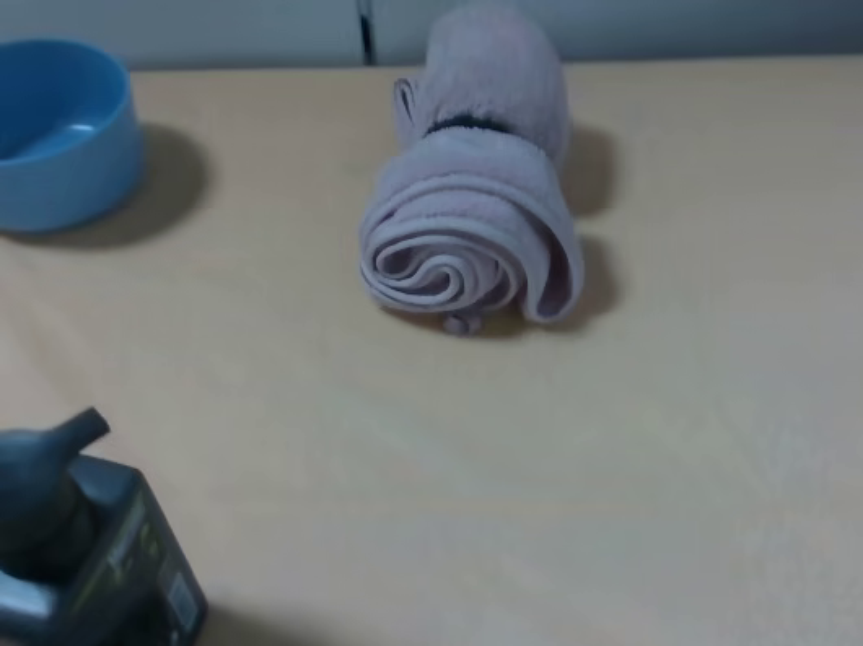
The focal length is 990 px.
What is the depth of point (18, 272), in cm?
52.2
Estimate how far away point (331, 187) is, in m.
0.57
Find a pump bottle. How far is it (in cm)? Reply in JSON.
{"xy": [82, 545], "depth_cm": 30.9}
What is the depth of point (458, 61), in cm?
51.9
